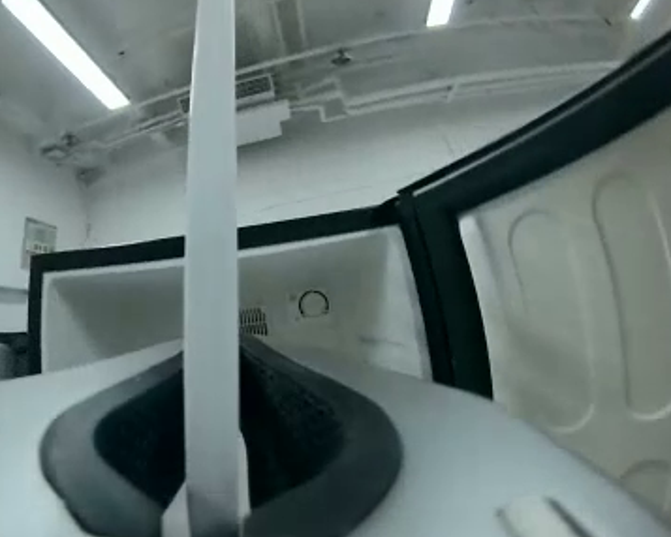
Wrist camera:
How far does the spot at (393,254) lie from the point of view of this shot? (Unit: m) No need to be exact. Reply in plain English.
In this image, the depth of the spot at (393,254) is roughly 0.29 m.
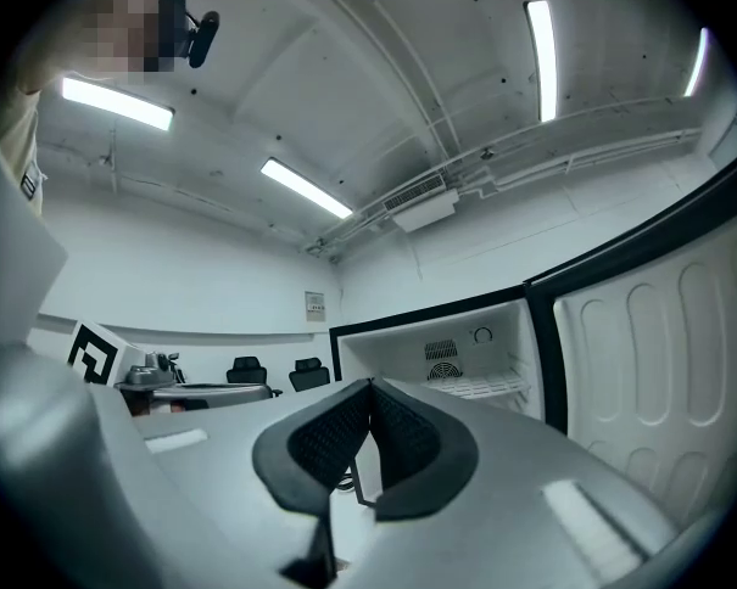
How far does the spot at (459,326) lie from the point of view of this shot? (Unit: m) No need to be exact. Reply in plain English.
In this image, the depth of the spot at (459,326) is roughly 0.48 m.
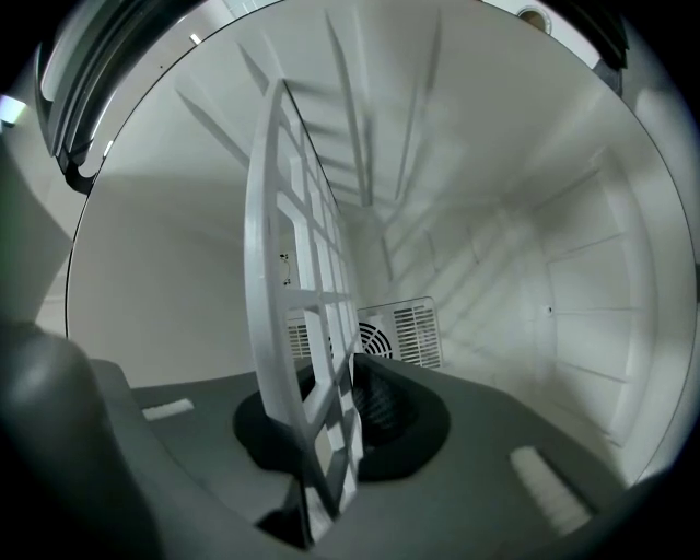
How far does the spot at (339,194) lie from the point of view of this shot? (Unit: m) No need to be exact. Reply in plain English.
In this image, the depth of the spot at (339,194) is roughly 0.16 m.
